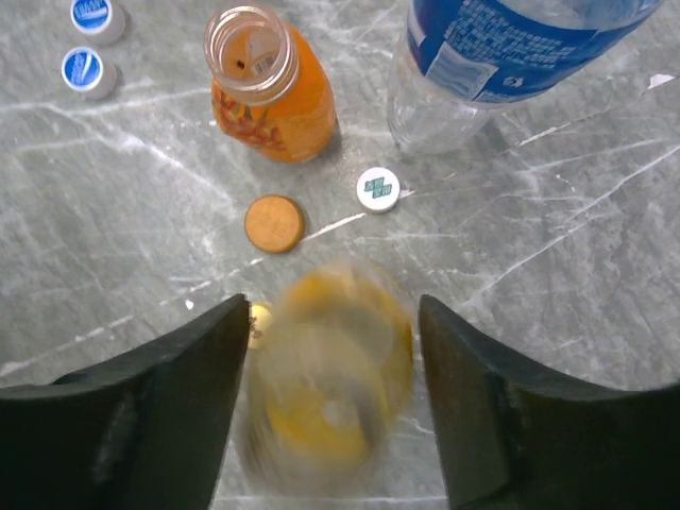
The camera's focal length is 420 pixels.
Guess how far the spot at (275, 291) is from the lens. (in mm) About 290 mm
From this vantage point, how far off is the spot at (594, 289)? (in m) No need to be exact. About 0.28 m
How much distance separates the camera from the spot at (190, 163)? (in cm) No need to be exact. About 29 cm
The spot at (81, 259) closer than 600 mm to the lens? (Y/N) Y
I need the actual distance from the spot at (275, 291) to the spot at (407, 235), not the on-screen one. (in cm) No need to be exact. About 10 cm
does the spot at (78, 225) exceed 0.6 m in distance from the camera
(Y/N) N
